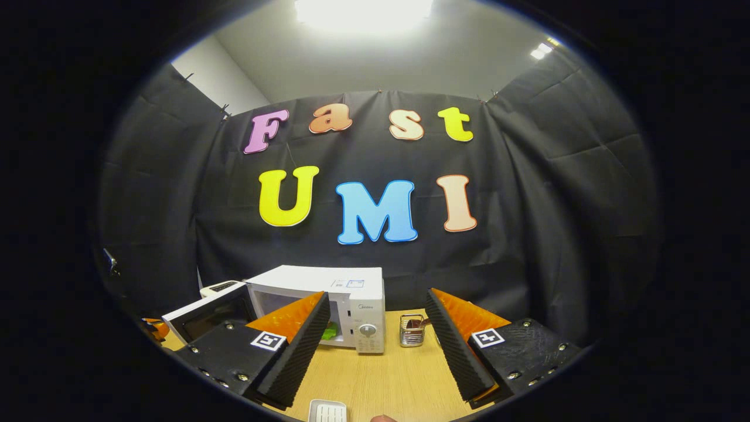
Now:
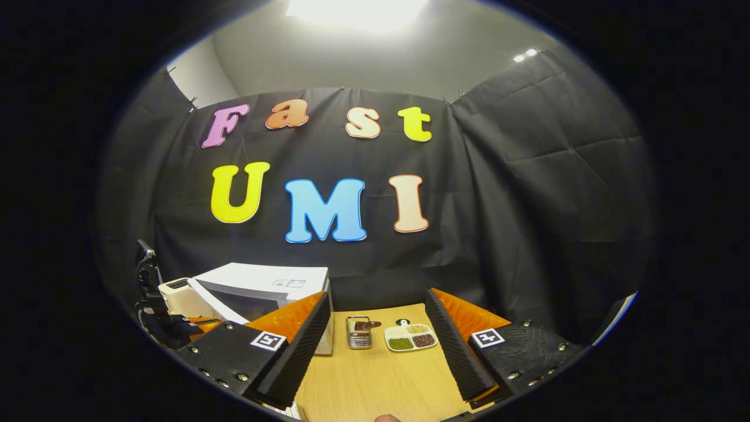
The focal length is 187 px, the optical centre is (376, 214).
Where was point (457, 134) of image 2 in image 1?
[496, 133]
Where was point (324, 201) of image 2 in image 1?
[376, 203]
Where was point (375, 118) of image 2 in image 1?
[417, 120]
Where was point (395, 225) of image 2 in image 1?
[445, 225]
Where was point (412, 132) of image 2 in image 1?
[454, 132]
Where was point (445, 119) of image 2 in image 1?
[483, 118]
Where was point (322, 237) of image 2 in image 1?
[374, 238]
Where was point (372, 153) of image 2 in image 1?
[418, 155]
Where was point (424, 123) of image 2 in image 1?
[464, 123]
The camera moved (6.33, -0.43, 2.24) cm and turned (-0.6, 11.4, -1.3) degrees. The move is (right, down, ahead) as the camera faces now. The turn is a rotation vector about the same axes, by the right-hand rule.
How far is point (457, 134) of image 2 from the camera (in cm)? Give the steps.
In image 1: (496, 133)
Lens distortion: too large to triangulate
Estimated depth ≈ 94.8 cm
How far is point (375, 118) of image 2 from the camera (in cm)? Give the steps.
In image 1: (417, 120)
Lens distortion: too large to triangulate
Estimated depth ≈ 90.3 cm
